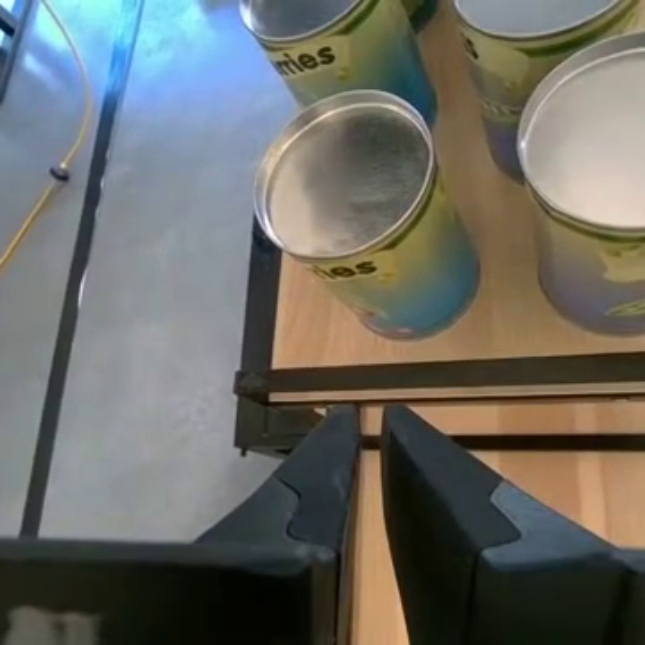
The mid-table can at [520, 34] is located 6 in from the end effector's fingertips.
The sideways and vertical offset from the gripper's axis to the blue-labelled can at [337, 43] is 0 in left and 3 in up.
In the gripper's forward direction, the gap from the tips to the blue-labelled can at [337, 43] measures 7 in.
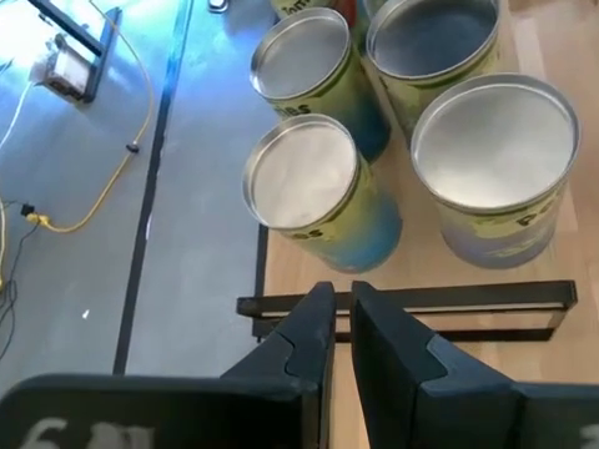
The blue-and-green labelled can at [308, 79] is located 7 in from the end effector's fingertips.
